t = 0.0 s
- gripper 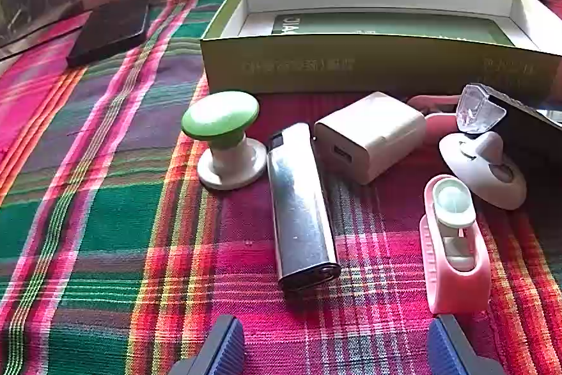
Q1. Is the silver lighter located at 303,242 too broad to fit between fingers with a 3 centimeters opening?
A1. no

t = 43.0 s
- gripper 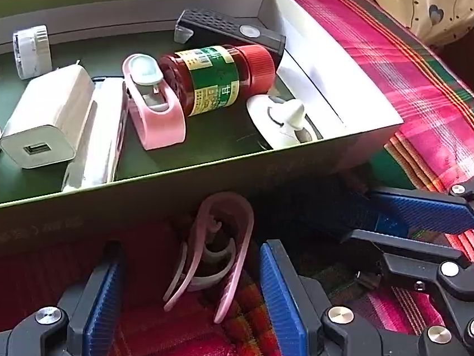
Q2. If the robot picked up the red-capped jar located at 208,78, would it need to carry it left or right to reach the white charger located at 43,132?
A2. left

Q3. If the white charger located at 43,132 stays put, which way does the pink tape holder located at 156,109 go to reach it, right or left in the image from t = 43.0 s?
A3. left

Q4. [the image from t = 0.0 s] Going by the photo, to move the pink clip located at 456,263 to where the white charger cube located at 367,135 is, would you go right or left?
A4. left

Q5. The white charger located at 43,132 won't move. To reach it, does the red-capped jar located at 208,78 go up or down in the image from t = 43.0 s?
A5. down

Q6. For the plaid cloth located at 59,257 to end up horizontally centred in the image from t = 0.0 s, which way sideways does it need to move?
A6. right

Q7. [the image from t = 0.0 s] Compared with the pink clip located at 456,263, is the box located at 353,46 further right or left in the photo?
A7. left

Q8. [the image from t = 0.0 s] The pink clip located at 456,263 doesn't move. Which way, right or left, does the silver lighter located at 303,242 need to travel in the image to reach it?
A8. right

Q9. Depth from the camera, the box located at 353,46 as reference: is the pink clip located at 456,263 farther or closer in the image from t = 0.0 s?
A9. closer

